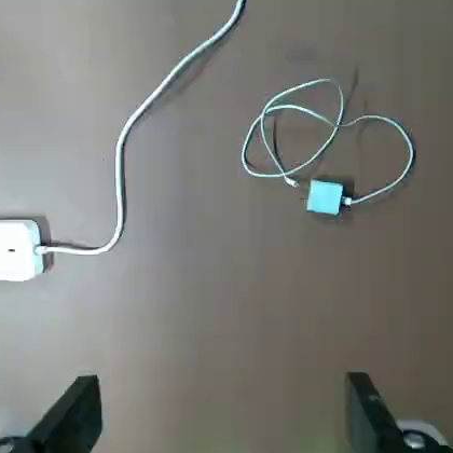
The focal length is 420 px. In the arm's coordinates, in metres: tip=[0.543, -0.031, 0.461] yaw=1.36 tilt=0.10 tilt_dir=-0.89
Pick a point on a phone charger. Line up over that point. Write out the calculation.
Phone charger: pixel (327, 197)
Going straight down, the gripper lands at: (265, 207)
Gap right in the image ~ 0.085 m
Gap up in the image ~ 0.017 m
Image right, in the arm's axes = (cos(yaw), sin(yaw)) = (cos(1.36), sin(1.36)) = (0.209, 0.978)
Image up, in the arm's axes = (-sin(yaw), cos(yaw)) = (-0.978, 0.209)
Move = gap right * image right + gap up * image up = 0.085 * (0.209, 0.978) + 0.017 * (-0.978, 0.209) = (0.001, 0.087) m
New position = tip + move = (0.543, -0.031) + (0.001, 0.087) = (0.544, 0.056) m
Length of the move = sqrt(0.001**2 + 0.087**2) = 0.087 m
Already lined up (within 0.02 m)? 0.087 >= 0.02, so no
